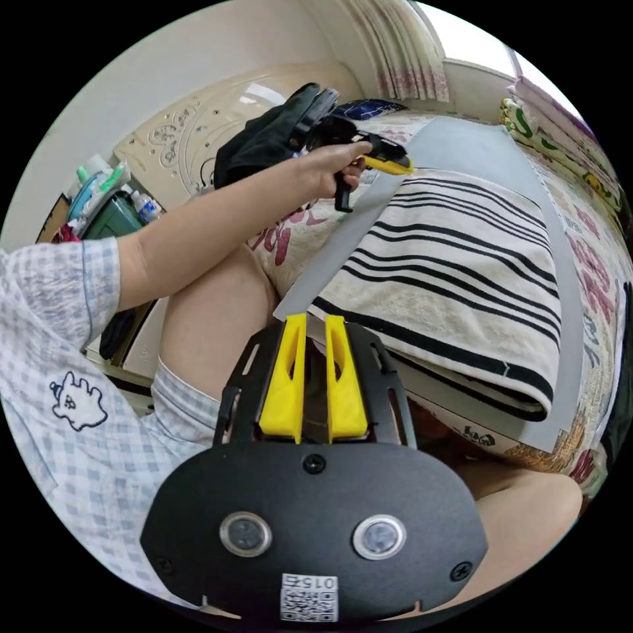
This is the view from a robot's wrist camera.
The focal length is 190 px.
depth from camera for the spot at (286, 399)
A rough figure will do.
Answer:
7cm.
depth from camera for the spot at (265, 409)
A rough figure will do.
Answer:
7cm.
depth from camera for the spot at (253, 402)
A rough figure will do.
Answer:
7cm.
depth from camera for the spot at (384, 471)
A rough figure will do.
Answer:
4cm.
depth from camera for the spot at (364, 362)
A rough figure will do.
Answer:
8cm.
